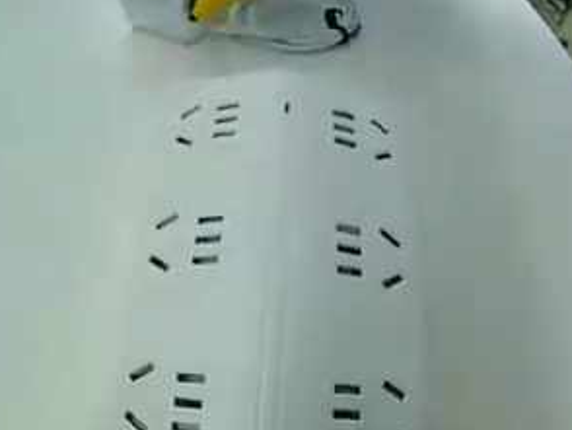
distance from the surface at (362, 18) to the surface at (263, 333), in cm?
19.9 centimeters
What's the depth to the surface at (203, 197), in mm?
123 millimeters
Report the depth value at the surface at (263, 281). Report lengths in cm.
10.8 centimeters
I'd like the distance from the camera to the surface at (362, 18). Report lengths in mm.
223 millimeters
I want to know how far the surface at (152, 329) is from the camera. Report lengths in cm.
10.4 centimeters
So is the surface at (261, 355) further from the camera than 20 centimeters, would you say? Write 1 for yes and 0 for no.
0
